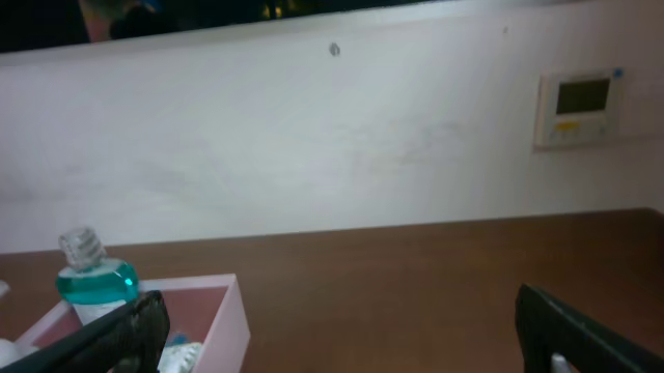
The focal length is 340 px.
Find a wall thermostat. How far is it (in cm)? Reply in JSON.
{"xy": [579, 96], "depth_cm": 55.8}
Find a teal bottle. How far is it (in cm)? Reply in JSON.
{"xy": [98, 281], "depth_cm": 34.3}
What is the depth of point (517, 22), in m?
0.54
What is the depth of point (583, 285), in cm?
45.2
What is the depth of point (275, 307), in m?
0.48
